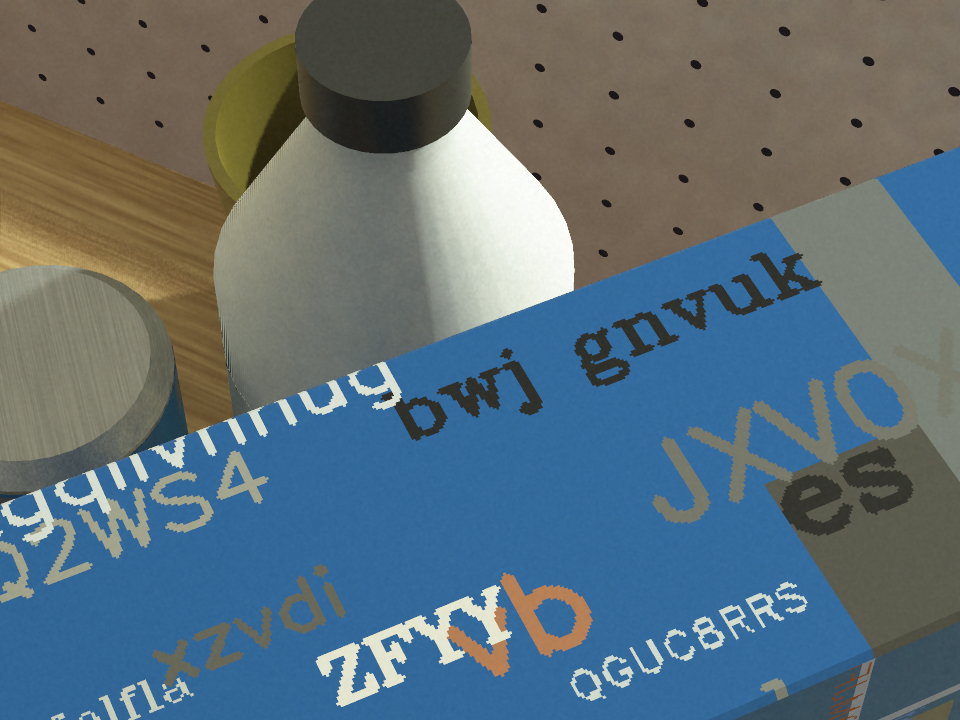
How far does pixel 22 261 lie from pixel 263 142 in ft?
0.298

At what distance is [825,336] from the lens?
0.266 meters

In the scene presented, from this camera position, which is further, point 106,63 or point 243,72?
point 106,63

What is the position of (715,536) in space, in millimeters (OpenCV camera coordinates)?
(26, 19, 250)

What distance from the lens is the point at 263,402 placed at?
0.431 m

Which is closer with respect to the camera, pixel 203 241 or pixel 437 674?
pixel 437 674

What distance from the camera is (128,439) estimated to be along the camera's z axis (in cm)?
41.9

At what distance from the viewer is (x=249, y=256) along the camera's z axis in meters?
0.420

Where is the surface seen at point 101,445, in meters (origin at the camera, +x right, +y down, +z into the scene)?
(-0.069, 0.016, 0.416)

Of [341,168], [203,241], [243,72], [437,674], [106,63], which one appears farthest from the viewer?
[106,63]

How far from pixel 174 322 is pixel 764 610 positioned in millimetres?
376

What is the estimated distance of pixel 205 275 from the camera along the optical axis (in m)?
0.611

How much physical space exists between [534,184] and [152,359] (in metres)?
0.079

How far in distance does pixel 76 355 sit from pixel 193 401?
0.522 feet

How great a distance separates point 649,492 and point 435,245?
0.157 meters

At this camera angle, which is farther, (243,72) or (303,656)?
(243,72)

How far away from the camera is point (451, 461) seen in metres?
0.256

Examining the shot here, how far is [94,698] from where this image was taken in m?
0.238

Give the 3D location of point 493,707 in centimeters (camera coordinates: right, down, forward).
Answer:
(0.1, 3.6, 23.7)

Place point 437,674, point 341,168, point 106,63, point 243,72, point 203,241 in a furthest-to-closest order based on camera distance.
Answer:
point 106,63 > point 203,241 > point 243,72 > point 341,168 > point 437,674

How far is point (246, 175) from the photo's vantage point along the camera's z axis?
0.559 m

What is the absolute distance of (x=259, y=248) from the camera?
0.417 meters
